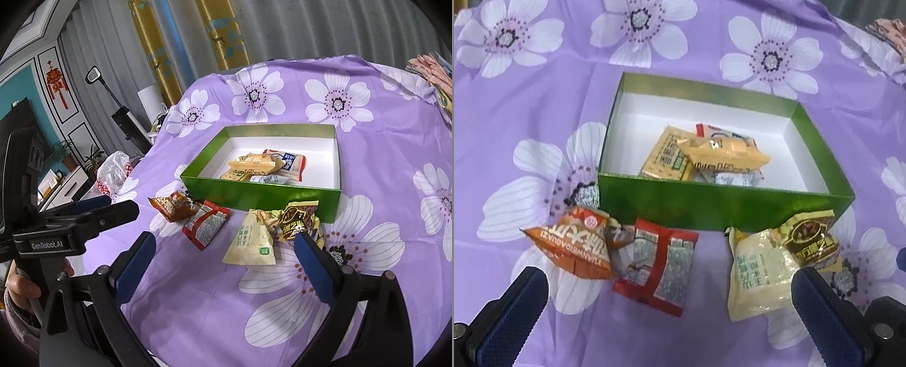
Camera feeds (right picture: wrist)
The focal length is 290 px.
### Say the depth of the purple flowered tablecloth at (493, 154).
30.8 cm

### Compare the orange packet at (574, 247) with the dark gold packet at (810, 244): which one is closer to the camera?
The orange packet

### Tell me if the green box at (723, 208) is nearer to the camera than 11 cm.
No

### The spot at pixel (607, 354) or the spot at pixel (777, 35), which one's closer?
The spot at pixel (607, 354)

### Does the spot at pixel (898, 218) fall at a range of less than 60 cm from the camera?
Yes

### In this picture, how far from the camera is the pale yellow packet at (756, 277)?
25.0 cm

